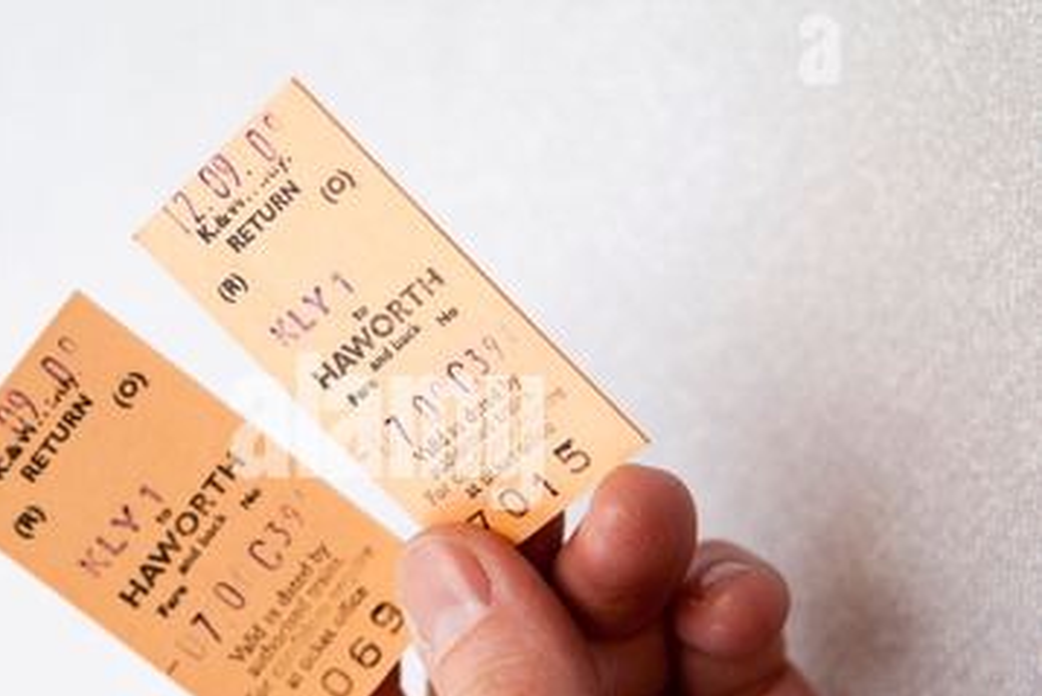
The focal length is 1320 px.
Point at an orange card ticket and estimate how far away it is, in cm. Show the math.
Pixel: (382, 327)
Edge pixels: (208, 164), (574, 496)
Span in the image = √((574 − 208)² + (496 − 164)²) = 494 px
Actual span ≈ 5.5 cm
Distance from the camera = focal length × actual span ÷ span in the image = 1320 × 5.5 ÷ 494 = 14.7 cm
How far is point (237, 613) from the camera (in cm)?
15.6
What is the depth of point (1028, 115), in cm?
15.2
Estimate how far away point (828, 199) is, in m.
0.180
